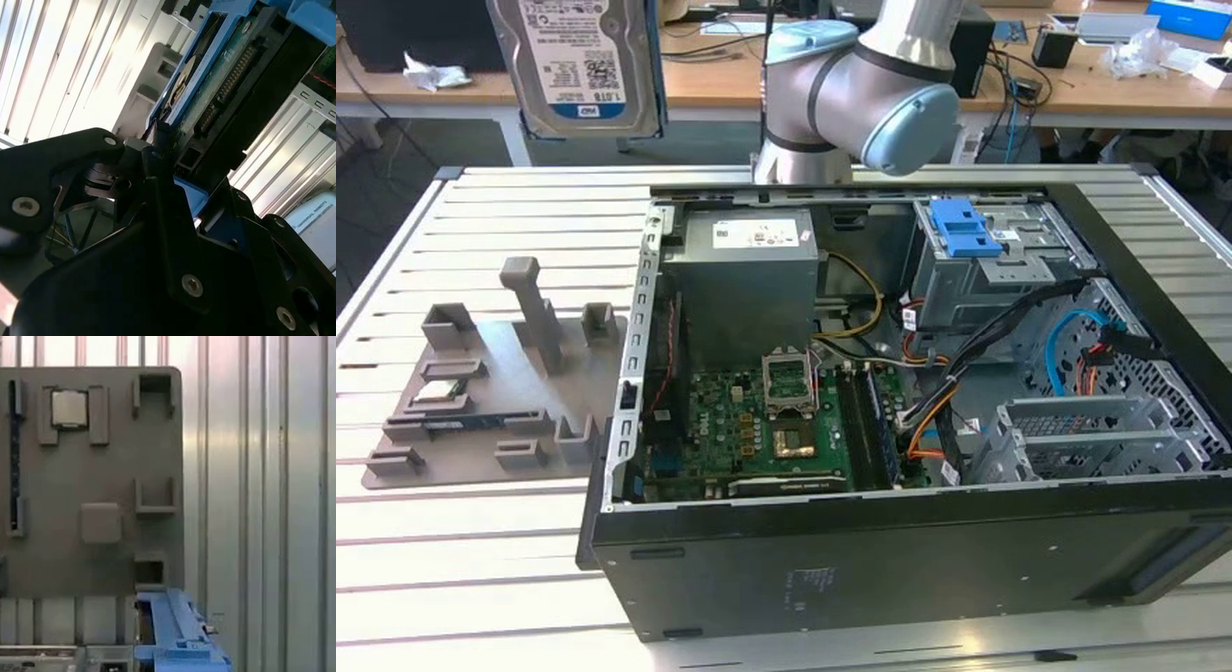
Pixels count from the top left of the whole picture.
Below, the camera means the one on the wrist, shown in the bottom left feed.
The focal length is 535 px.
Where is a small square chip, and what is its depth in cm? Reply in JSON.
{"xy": [72, 406], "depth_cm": 49.6}
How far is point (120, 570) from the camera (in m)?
0.509
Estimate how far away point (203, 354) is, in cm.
52.2
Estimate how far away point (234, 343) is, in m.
0.521
